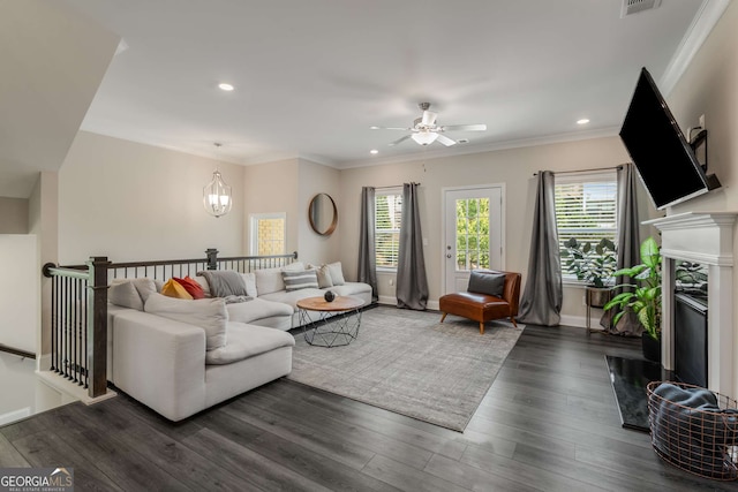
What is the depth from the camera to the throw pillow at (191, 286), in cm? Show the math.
Edge pixels: (172, 277), (206, 296)
Real span parallel to the image plane ≈ 43.0 cm
Span in the image = √((206 − 172)² + (296 − 277)²) = 39 px
Focal length ≈ 340 px
Distance = focal length × real span ÷ span in the image = 340 × 43.0 ÷ 39 = 374.9 cm
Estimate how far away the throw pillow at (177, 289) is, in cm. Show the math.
Edge pixels: (160, 291), (193, 298)
Real span parallel to the image plane ≈ 33.8 cm
Span in the image = √((193 − 160)² + (298 − 291)²) = 34 px
Distance = focal length × real span ÷ span in the image = 340 × 33.8 ÷ 34 = 338.0 cm
